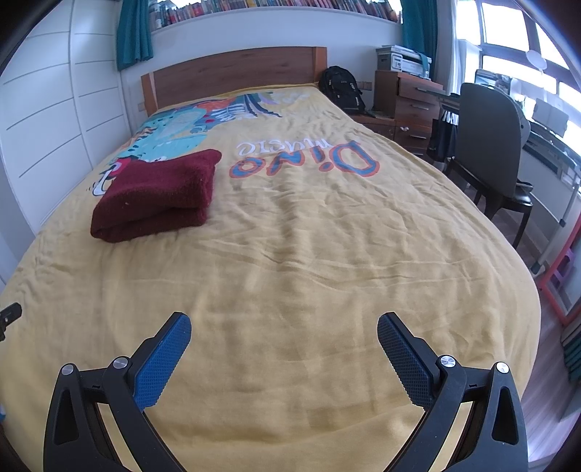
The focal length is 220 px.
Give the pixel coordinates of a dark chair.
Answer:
(490, 145)

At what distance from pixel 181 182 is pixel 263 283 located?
8.42 inches

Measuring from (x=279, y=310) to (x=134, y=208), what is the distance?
0.294 metres

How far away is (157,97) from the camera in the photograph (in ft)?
4.558

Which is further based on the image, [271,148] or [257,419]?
[271,148]

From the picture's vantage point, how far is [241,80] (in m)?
1.414

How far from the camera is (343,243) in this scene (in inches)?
11.92

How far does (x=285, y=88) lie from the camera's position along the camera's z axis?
4.353 ft

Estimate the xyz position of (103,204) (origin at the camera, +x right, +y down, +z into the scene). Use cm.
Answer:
(-33.5, -8.0, 30.4)

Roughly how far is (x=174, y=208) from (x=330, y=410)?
1.181 feet

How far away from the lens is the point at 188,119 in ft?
3.714

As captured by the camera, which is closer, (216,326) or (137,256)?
(216,326)

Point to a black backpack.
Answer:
(341,89)

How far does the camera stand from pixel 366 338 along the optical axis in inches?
8.25

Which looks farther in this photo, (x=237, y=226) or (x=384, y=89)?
(x=384, y=89)

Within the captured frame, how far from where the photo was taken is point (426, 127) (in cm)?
134.3

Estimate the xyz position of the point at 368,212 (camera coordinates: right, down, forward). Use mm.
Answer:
(133, -59, 346)

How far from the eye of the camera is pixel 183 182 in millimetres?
321

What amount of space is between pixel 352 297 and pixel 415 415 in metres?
0.153
